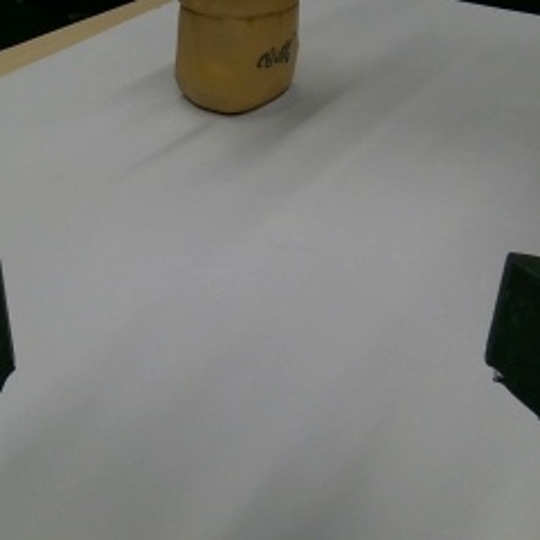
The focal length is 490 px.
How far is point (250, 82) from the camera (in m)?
0.300
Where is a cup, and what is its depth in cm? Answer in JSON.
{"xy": [237, 52], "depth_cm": 28.7}
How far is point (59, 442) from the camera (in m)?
0.163
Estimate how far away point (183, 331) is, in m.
0.195
